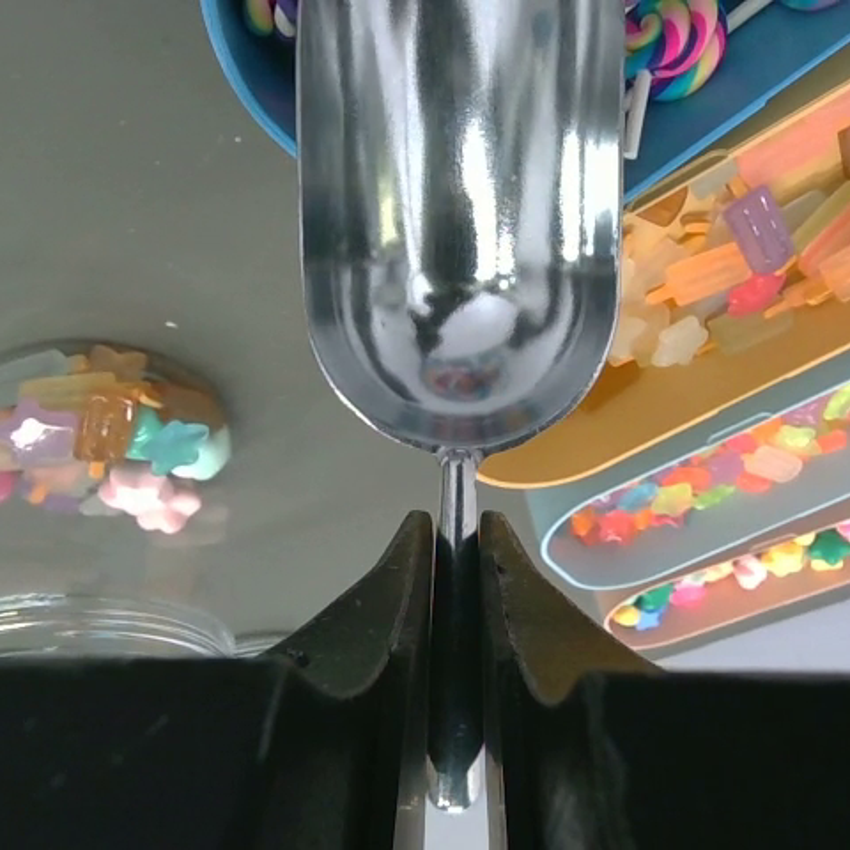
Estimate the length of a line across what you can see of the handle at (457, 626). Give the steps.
Real size: about 5.9 cm
Edges: (453, 810), (461, 452)
Apparent size = sqrt((461 - 453)^2 + (810 - 452)^2) = 358 px
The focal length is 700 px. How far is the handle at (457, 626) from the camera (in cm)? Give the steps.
Depth = focal length * real size / apparent size = 700 * 5.9 / 358 = 11.5 cm
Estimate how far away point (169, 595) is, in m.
0.340
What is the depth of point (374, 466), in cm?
29.4
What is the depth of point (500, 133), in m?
0.109
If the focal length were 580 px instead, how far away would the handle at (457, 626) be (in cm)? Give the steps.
Depth = focal length * real size / apparent size = 580 * 5.9 / 358 = 9.6 cm
